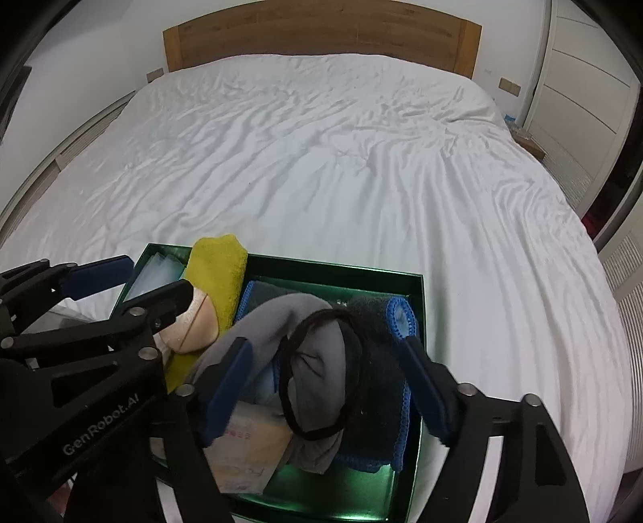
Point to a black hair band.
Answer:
(317, 371)

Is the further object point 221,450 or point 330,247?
point 330,247

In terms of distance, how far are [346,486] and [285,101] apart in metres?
0.76

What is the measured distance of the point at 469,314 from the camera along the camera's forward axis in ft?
0.63

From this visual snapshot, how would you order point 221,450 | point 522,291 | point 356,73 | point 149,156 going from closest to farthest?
point 221,450 < point 522,291 < point 149,156 < point 356,73

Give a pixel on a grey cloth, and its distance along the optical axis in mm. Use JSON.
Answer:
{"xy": [281, 317], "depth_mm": 139}

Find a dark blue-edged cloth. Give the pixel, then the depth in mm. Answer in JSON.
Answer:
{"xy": [382, 354], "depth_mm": 144}

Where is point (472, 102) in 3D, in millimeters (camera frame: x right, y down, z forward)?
(490, -574, 568)

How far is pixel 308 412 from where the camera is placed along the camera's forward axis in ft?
0.42

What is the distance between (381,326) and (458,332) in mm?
89

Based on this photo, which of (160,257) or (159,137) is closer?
(160,257)

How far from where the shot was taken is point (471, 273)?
217 mm

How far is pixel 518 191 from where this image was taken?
0.33 m

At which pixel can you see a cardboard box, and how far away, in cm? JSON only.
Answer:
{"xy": [245, 447], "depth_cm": 11.2}

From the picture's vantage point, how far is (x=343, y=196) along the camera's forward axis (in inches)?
11.47

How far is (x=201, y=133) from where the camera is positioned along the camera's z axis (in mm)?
430

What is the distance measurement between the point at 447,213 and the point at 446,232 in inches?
1.52

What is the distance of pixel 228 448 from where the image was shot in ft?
0.35

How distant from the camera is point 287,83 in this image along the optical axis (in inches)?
26.17

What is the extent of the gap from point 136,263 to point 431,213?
14.21 inches

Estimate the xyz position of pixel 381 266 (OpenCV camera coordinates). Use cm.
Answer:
(5.4, -0.7, 23.7)
